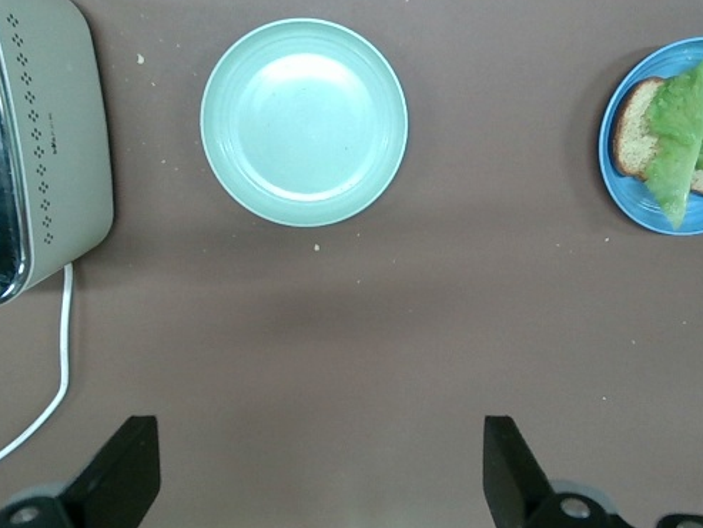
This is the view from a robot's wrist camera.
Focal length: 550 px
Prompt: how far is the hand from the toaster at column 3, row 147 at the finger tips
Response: 327 millimetres

